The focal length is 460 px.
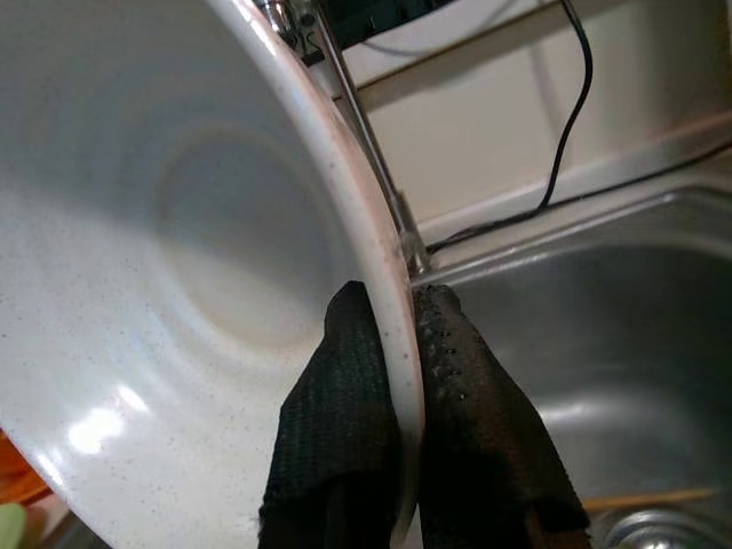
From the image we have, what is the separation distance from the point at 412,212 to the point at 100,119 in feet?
1.385

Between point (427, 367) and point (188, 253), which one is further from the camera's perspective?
point (188, 253)

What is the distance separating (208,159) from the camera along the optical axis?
0.422 feet

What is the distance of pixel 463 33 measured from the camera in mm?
432

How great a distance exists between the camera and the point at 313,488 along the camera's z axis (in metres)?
0.053

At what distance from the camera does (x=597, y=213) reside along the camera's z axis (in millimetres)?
452

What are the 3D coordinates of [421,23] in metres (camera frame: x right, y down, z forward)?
(0.052, -0.233, 0.432)

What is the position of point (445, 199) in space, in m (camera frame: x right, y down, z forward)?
(0.090, -0.080, 0.522)

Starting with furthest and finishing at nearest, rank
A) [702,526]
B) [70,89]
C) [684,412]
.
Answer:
1. [684,412]
2. [702,526]
3. [70,89]

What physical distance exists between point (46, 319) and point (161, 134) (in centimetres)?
8.0

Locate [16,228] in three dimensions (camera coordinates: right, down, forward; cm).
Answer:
(-11.0, -1.3, 14.4)

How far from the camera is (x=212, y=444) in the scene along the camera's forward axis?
0.154 metres

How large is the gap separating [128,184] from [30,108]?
0.031 metres

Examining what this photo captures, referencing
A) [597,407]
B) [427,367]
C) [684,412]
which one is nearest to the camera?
[427,367]

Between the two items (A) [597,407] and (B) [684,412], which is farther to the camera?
(A) [597,407]

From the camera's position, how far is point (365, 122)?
0.437 m

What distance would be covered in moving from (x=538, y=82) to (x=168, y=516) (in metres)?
0.482

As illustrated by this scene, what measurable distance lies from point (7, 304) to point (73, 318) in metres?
0.019

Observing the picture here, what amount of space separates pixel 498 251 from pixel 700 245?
172mm

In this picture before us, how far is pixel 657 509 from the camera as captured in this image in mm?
358

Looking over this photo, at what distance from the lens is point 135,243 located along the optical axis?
0.154 meters

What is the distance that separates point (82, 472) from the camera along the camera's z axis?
0.498 ft

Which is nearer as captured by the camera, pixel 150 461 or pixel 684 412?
pixel 150 461
